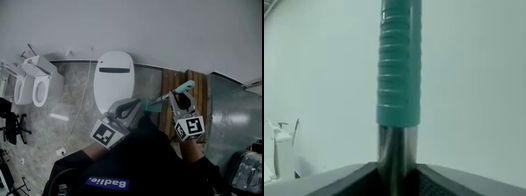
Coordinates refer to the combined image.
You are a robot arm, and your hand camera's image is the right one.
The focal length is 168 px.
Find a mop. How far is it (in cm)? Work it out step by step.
Pixel: (401, 43)
Edges: (378, 144), (416, 145)
Apparent span = √((416 − 378)² + (145 − 144)²) = 38 px
True span ≈ 2.3 cm
Distance = focal length × true span / apparent span = 168 × 2.3 / 38 = 10.2 cm
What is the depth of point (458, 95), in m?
0.629
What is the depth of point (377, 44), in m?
0.916
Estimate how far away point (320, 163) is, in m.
1.236
